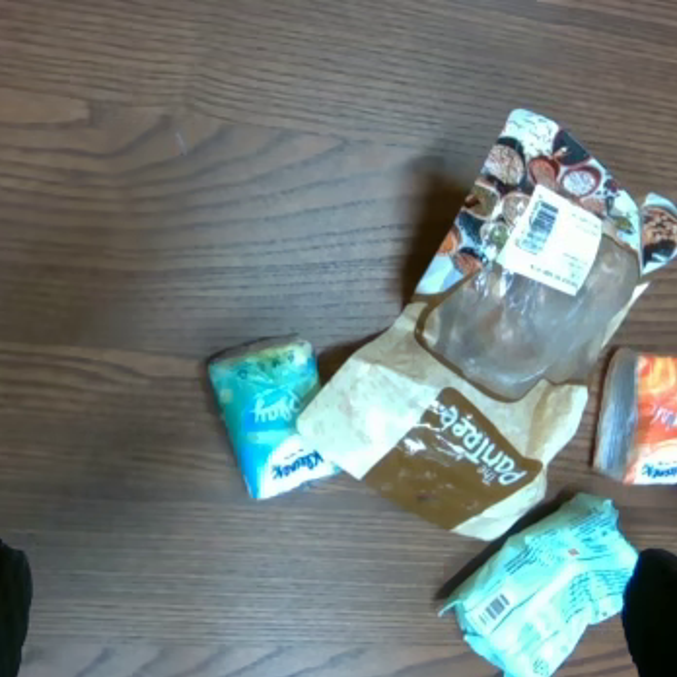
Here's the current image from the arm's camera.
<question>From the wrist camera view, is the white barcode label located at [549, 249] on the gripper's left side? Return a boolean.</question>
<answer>False</answer>
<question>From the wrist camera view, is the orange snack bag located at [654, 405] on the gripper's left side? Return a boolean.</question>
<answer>False</answer>
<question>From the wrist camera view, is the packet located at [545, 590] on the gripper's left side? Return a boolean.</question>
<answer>False</answer>
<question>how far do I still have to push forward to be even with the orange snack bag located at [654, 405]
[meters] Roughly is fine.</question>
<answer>0.23 meters</answer>
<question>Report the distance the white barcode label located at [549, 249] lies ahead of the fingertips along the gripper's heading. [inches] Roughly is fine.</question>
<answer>9 inches</answer>
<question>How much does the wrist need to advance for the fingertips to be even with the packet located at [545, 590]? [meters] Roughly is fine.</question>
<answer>0.19 meters</answer>
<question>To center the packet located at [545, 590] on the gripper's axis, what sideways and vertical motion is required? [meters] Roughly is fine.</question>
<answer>Right 0.13 meters, down 0.21 meters</answer>
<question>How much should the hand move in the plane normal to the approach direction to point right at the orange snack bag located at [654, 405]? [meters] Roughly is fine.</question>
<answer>Right 0.19 meters, down 0.11 meters</answer>
